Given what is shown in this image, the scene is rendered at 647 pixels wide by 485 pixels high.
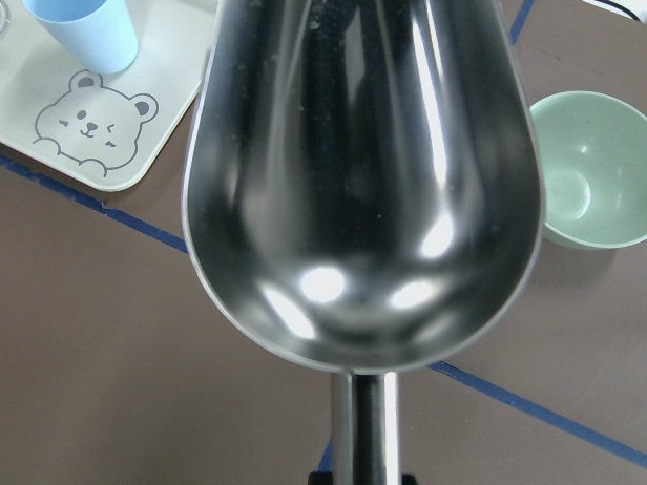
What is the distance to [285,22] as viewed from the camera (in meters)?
0.161

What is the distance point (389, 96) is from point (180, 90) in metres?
0.347

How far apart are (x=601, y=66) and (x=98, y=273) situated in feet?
1.662

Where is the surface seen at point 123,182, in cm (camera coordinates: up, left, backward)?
(5.3, 17.4, -42.2)

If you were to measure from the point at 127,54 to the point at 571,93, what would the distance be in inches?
15.54

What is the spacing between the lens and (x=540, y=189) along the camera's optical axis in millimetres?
150

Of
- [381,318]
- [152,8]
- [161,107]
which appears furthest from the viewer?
[152,8]

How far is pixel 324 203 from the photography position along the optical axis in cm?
15.8

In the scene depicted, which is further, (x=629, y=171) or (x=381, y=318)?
(x=629, y=171)

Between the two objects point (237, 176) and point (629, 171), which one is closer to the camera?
point (237, 176)

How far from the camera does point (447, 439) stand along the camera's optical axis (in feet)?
1.234

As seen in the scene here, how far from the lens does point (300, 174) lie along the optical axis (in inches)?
6.27

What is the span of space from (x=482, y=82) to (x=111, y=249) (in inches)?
13.73

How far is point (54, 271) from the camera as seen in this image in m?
0.408

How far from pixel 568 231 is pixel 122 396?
1.269 ft

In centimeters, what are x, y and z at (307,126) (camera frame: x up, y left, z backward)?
(3.9, 0.5, -16.1)

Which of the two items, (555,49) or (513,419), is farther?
(555,49)

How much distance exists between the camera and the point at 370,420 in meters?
0.113

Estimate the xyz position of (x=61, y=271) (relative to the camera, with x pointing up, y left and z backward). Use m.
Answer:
(-0.024, 0.221, -0.408)

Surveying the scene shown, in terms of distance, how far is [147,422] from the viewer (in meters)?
0.376

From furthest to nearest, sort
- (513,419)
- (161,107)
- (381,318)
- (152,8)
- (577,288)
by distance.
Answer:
1. (152,8)
2. (161,107)
3. (577,288)
4. (513,419)
5. (381,318)

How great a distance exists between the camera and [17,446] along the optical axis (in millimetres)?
370

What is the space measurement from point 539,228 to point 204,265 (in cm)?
10.0
